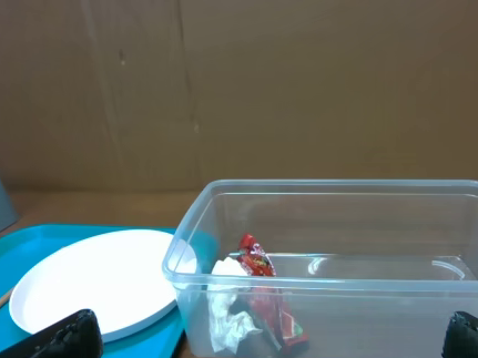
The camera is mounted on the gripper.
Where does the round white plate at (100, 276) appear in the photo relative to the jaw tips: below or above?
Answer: Above
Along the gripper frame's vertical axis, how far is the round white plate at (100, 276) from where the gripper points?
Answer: Down by 18.1 cm
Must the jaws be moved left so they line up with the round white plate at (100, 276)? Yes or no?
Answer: Yes
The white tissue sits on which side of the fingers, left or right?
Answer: Left
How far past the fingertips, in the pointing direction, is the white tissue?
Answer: 14.8 cm
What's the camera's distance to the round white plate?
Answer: 41.1 cm
